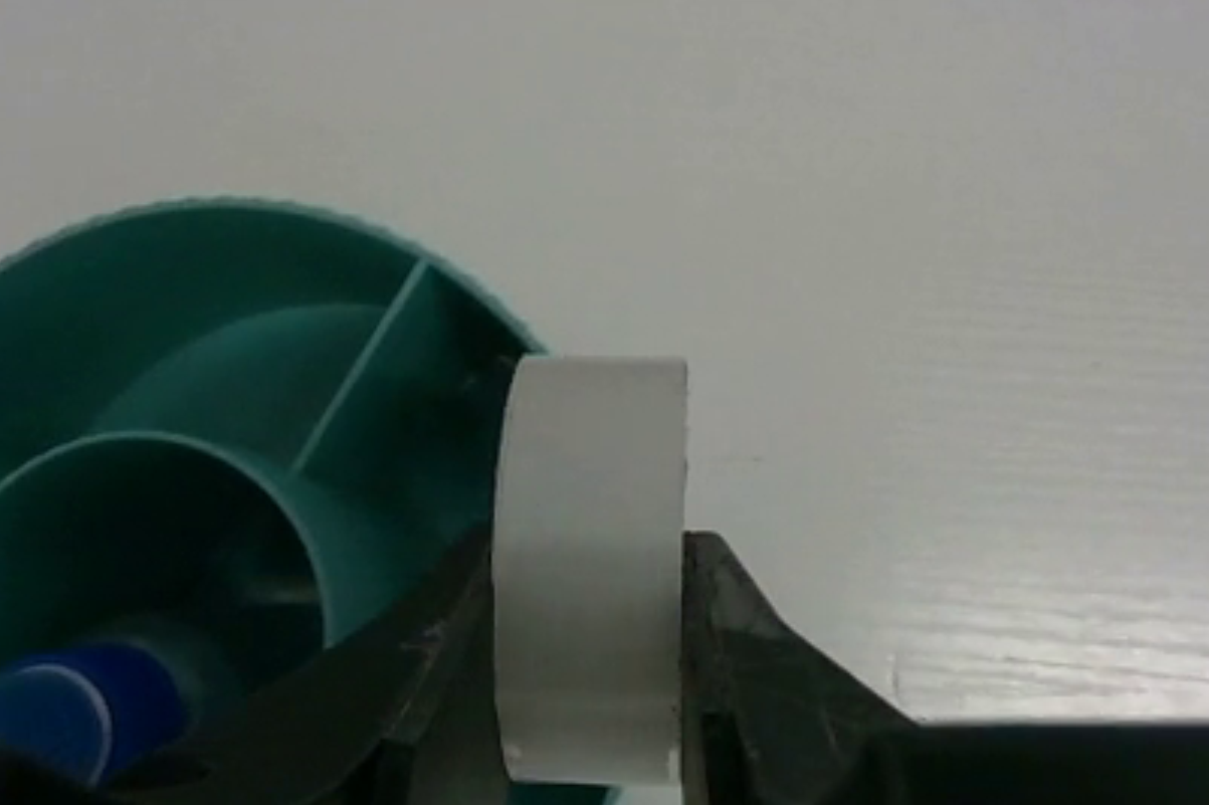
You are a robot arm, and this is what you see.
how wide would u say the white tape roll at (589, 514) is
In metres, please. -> 0.021m
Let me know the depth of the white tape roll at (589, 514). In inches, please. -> 5.2in
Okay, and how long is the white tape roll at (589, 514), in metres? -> 0.050m
